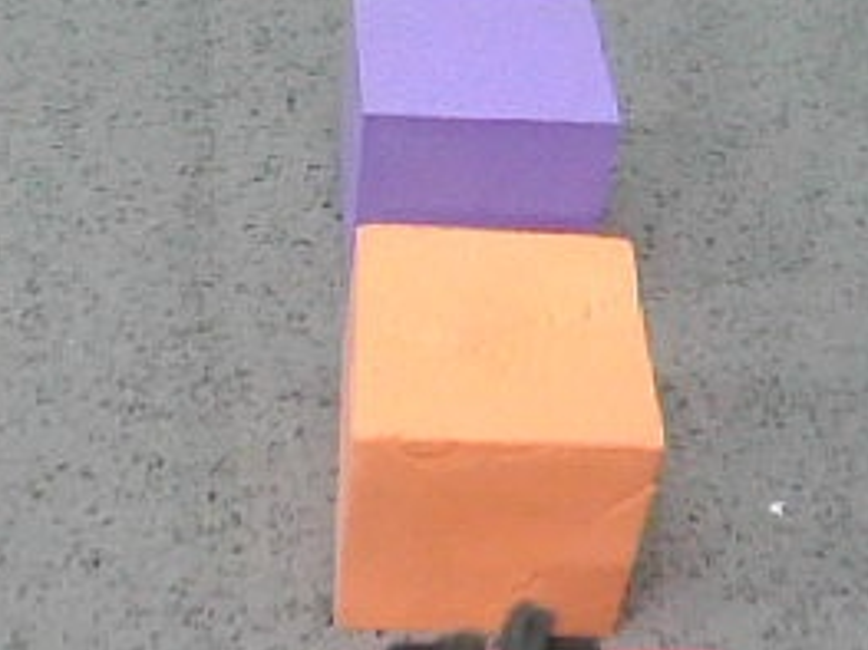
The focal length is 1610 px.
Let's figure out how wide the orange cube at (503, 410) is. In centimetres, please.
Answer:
6.0 cm
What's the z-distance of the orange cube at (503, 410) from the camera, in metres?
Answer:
0.305 m
